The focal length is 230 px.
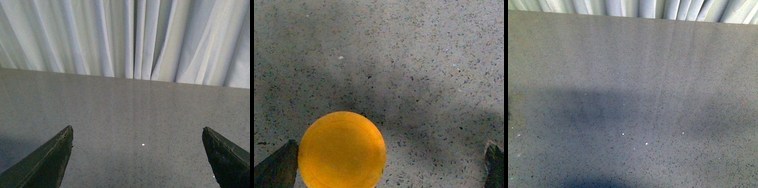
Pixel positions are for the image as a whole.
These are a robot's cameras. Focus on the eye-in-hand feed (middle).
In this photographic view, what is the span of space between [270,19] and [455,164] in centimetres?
20.3

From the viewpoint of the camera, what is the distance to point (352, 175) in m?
0.09

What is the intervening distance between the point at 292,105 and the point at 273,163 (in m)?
0.11

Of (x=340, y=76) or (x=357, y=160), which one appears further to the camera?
(x=340, y=76)

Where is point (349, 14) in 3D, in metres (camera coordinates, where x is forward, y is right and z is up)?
(0.218, -0.028, 0.075)

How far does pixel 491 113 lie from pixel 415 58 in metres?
0.07

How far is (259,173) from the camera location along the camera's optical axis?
2.94 inches

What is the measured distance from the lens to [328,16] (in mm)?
216

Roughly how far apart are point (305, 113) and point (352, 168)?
3.91 inches

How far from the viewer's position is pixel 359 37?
0.21 metres

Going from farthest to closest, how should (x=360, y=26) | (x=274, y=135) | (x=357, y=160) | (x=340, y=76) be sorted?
(x=360, y=26), (x=340, y=76), (x=274, y=135), (x=357, y=160)

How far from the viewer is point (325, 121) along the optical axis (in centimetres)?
10.1

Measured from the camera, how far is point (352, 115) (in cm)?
10.3

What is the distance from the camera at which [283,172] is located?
0.269 ft

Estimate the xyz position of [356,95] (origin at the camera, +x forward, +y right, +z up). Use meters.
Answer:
(0.186, -0.018, -0.002)

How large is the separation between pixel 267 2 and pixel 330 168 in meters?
0.20

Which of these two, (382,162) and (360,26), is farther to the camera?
(360,26)

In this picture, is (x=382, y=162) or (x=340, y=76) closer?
(x=382, y=162)

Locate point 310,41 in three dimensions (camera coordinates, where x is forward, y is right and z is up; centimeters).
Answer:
(20.5, -6.1, 4.7)

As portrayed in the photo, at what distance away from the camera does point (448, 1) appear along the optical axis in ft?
0.74

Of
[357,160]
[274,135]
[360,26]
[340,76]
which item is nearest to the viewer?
[357,160]

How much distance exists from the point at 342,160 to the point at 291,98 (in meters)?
0.11

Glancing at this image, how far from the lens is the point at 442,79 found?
0.630 feet
